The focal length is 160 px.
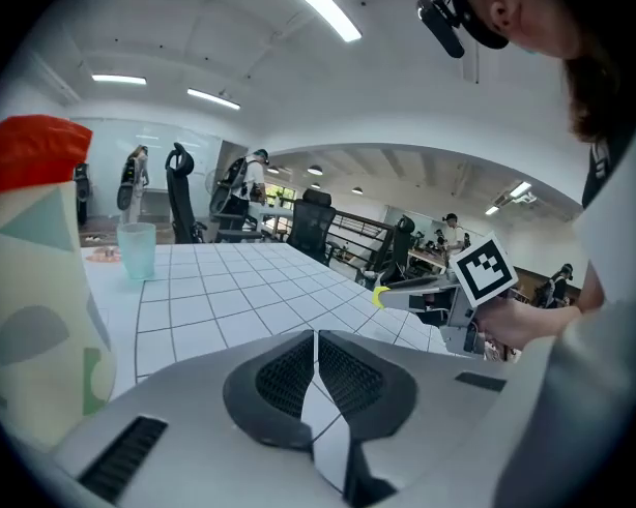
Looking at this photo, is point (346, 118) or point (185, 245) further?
point (346, 118)

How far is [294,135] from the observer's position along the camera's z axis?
3.114 m

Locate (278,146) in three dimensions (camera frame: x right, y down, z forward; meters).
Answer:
(-1.026, -2.804, 3.526)

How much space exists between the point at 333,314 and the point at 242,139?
5.435 meters

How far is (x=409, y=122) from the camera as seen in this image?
164.0 cm

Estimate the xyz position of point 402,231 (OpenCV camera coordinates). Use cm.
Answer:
(92.1, -24.9, 158.6)

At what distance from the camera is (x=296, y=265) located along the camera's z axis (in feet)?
1.653

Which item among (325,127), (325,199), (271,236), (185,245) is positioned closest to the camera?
(185,245)

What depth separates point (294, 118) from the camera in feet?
10.062

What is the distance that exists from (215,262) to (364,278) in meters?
1.913

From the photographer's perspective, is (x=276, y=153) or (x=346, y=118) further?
(x=276, y=153)

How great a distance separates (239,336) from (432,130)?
2.713 metres

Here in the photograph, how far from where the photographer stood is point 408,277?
1.365 m

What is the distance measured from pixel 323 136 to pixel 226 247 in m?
3.134

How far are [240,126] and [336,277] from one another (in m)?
5.374

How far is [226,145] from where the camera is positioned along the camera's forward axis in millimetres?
3619

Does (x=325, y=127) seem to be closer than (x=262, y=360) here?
No

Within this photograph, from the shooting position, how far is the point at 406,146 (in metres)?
1.768

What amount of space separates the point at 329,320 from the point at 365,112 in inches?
123.36

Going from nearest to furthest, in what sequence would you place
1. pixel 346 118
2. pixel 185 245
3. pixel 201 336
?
pixel 201 336 → pixel 185 245 → pixel 346 118

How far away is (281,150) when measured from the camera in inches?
136.61

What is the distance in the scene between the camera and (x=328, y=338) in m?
0.095

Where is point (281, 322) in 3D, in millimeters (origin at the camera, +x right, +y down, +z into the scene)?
(-62, 116, 248)
